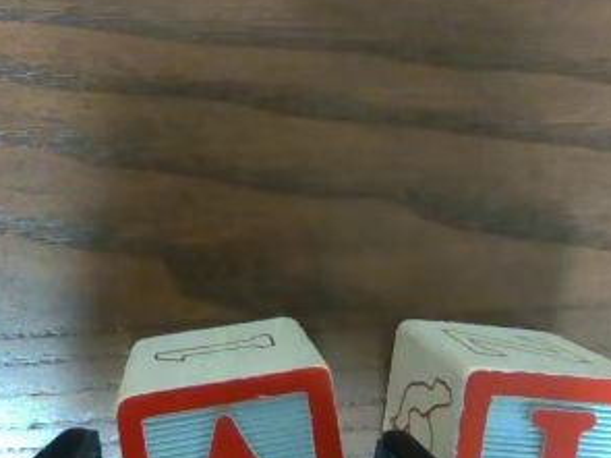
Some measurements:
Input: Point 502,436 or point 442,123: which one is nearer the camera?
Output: point 502,436
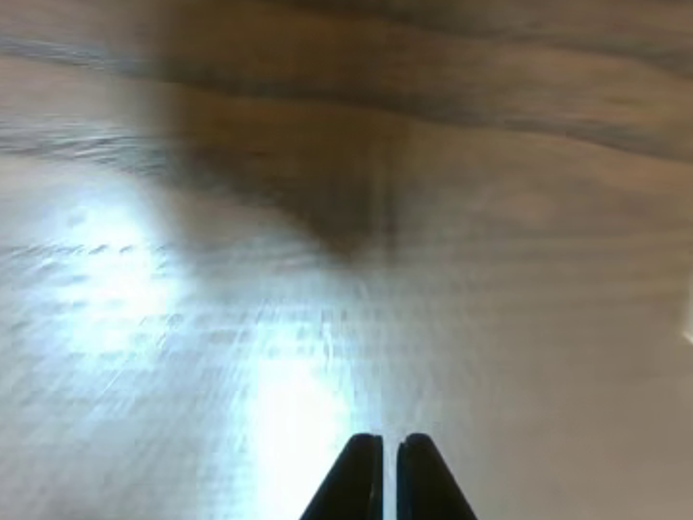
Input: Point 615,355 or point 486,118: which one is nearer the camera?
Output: point 486,118
